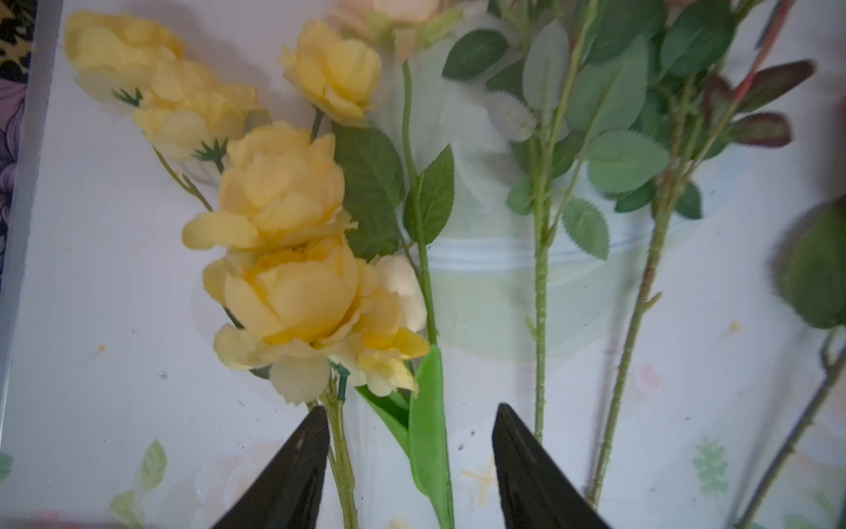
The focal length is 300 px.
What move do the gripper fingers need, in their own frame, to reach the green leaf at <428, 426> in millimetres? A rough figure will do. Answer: 8 millimetres right, 67 millimetres down and 46 millimetres forward in the gripper frame.
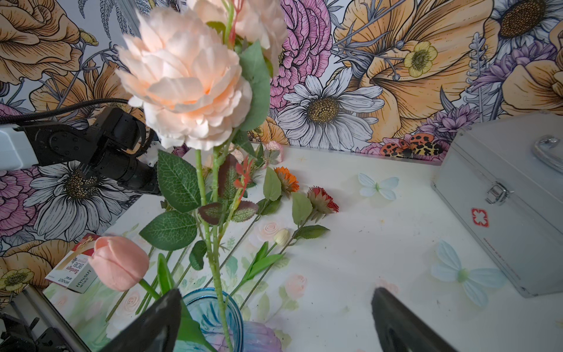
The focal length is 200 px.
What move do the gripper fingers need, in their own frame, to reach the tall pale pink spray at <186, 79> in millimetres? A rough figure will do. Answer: 45 millimetres left, 87 millimetres up and 45 millimetres forward in the gripper frame.
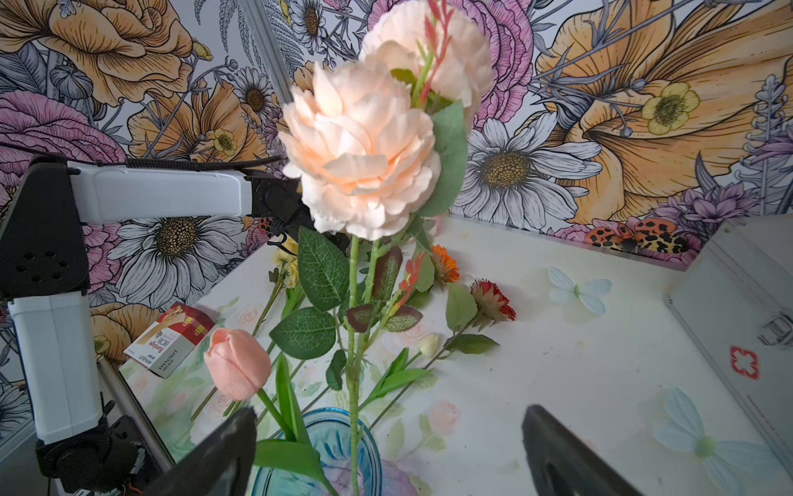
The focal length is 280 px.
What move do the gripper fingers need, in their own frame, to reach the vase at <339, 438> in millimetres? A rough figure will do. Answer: 44 millimetres left, 144 millimetres down and 85 millimetres forward in the gripper frame.
